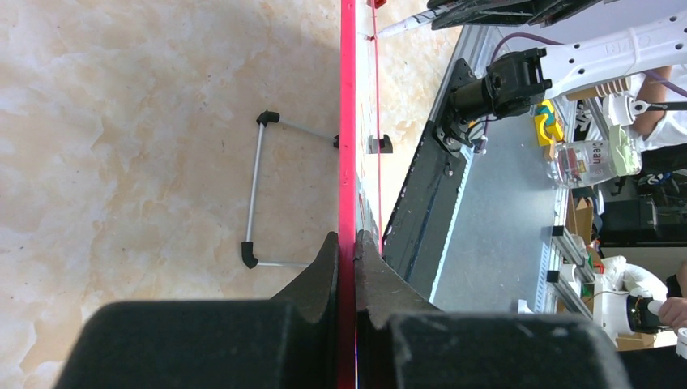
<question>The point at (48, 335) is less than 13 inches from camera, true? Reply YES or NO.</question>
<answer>YES</answer>
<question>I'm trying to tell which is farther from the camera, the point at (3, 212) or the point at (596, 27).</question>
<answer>That would be the point at (596, 27).</answer>
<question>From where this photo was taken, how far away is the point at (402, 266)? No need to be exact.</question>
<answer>Somewhere near 18 inches.</answer>
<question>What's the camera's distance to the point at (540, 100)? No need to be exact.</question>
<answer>Somewhere near 20 inches.</answer>
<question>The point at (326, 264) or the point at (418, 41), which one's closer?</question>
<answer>Looks like the point at (326, 264).</answer>
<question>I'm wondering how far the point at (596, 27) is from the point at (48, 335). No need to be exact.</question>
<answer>37 inches</answer>
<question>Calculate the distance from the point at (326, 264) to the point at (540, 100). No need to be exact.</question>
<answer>roughly 21 inches</answer>
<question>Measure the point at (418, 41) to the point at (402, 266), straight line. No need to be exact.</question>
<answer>My estimate is 14 inches.</answer>
